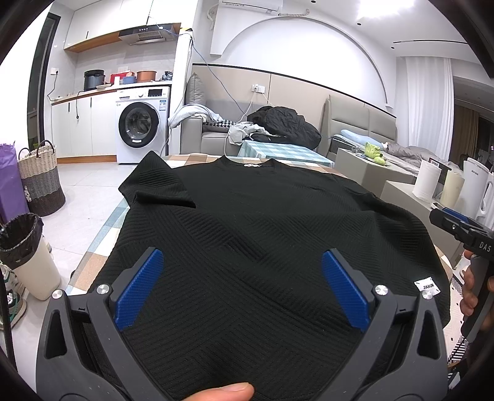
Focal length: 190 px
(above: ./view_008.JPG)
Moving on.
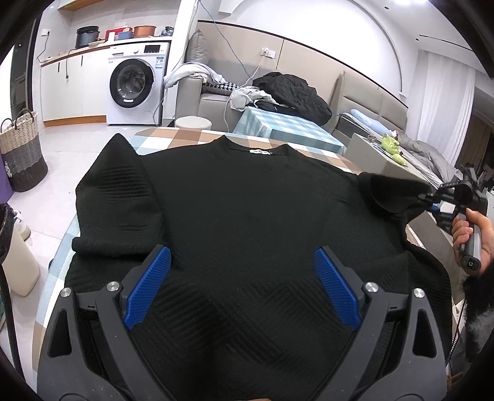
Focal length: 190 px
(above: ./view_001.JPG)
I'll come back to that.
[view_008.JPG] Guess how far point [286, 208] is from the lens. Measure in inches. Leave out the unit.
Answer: 15.8
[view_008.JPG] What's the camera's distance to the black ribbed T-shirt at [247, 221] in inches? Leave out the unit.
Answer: 12.7
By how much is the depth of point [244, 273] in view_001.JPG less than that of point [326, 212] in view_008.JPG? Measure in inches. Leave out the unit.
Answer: 8.0
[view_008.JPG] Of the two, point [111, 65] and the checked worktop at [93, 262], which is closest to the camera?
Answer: checked worktop at [93, 262]
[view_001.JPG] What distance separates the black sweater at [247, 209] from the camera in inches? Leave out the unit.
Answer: 11.7
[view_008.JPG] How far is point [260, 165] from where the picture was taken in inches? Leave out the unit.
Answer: 27.3
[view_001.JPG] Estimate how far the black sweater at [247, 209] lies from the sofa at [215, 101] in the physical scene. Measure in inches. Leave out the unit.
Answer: 60.5
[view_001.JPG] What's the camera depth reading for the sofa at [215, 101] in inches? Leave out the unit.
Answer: 61.0
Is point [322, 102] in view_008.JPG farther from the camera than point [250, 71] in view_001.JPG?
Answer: yes
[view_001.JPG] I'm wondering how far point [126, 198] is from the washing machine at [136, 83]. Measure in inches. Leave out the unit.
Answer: 76.7
